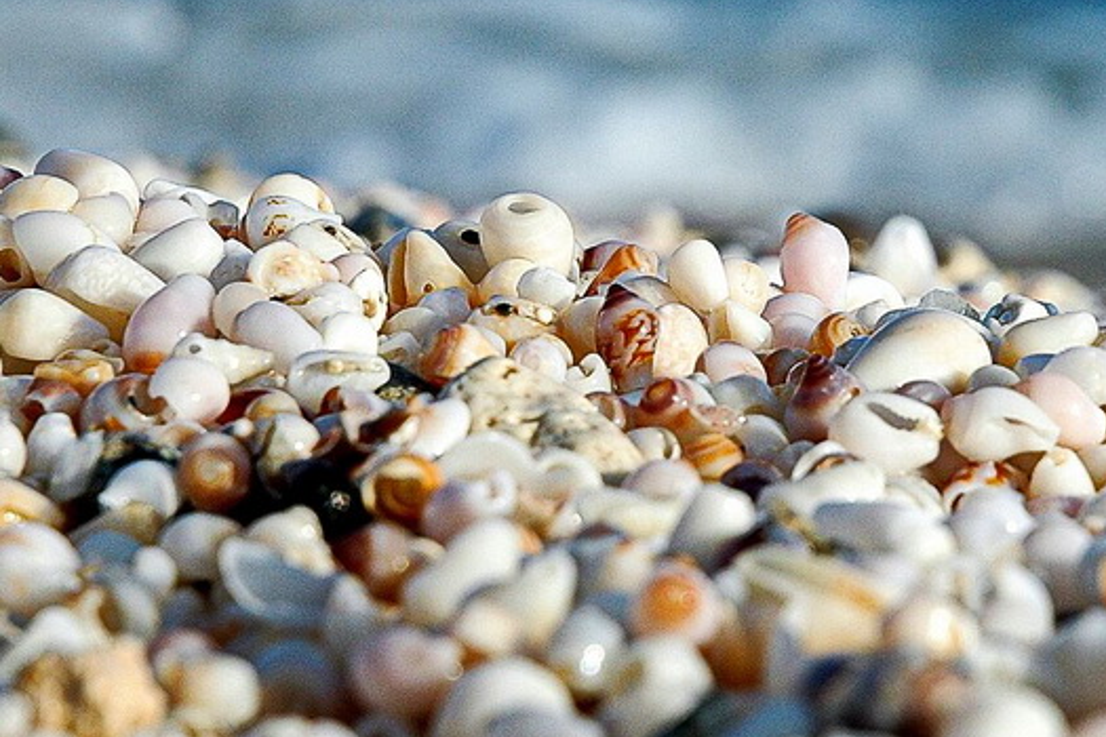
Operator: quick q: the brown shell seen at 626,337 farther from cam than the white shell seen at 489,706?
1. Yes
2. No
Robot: 1
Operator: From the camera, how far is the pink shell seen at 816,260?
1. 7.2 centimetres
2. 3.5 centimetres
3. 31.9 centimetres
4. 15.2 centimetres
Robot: 3
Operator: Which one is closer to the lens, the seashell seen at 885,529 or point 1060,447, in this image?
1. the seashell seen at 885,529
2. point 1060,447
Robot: 1
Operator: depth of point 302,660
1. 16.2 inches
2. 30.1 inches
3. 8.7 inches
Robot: 3
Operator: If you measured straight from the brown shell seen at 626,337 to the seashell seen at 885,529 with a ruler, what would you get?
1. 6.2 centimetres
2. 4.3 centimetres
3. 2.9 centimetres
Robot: 1
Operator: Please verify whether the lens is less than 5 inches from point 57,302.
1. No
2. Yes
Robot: 1
